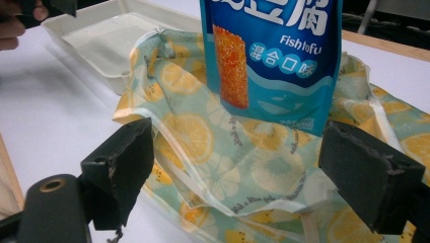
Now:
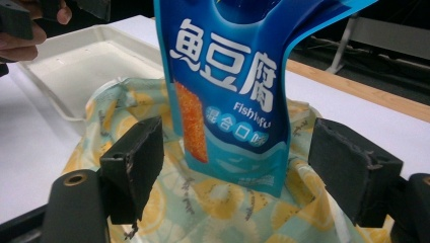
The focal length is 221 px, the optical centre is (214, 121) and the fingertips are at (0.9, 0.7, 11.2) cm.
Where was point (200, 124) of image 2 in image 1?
[242, 65]
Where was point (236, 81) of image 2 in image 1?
[283, 13]
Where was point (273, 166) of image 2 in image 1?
[315, 106]
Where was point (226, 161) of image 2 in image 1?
[268, 101]
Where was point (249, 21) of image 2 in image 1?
out of view
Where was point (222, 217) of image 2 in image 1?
[270, 148]
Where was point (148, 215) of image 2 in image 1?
[197, 149]
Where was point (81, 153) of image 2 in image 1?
[132, 91]
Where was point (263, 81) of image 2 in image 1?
[316, 3]
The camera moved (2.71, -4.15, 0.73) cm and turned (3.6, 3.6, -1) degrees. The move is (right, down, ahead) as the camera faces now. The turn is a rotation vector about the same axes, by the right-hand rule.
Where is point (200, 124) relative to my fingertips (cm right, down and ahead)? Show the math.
Match in image 1: (242, 65)
Lens distortion: small
Corrected for the turn = (242, 65) rotated by (-3.6, -3.6, 1) degrees = (229, 80)
Shift in y = 80 - 124 = -44 px
Pixels from centre = 80 - 121 = -41 px
Depth = (focal length × move down - pixels from centre × move ahead) / shift = (221 × (-4.15) - (-41) × 0.73) / (-44) = (-917.15 - (-29.93)) / (-44) = -887.22 / (-44) = 20.2 cm
Right of the camera = (x - centre x) × depth / focal length = (200 - 214) × 20.2 / 221 = -1.3 cm
Down from the camera = (y - centre y) × depth / focal length = (124 - 121) × 20.2 / 221 = 0.3 cm
From the fingertips = (right, down, depth) - fingertips = (-1.3, 0.3, 20.2) - (0.9, 0.7, 11.2) = (-2.2, -0.4, 9.0) cm
Between the fingers? no
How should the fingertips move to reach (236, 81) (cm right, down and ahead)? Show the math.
Match in image 1: (283, 13)
Lens distortion: small
Corrected for the turn = (283, 13) rotated by (-3.6, -3.6, 1) degrees = (268, 32)
Shift in y = 32 - 81 = -49 px
Pixels from centre = 32 - 121 = -89 px
Depth = (focal length × move down - pixels from centre × move ahead) / shift = (221 × (-4.15) - (-89) × 0.73) / (-49) = (-917.15 - (-64.97)) / (-49) = -852.18 / (-49) = 17.4 cm
Right of the camera = (x - centre x) × depth / focal length = (236 - 214) × 17.4 / 221 = 1.7 cm
Down from the camera = (y - centre y) × depth / focal length = (81 - 121) × 17.4 / 221 = -3.1 cm
From the fingertips = (right, down, depth) - fingertips = (1.7, -3.1, 17.4) - (0.9, 0.7, 11.2) = (0.8, -3.8, 6.2) cm
Between the fingers? no
